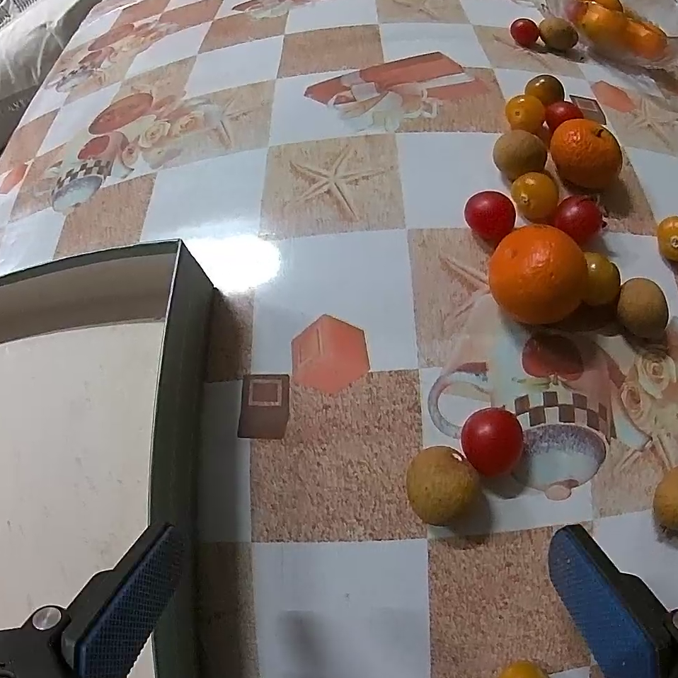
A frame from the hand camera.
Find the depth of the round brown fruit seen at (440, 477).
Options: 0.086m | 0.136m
0.136m
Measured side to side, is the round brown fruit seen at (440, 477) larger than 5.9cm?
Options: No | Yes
No
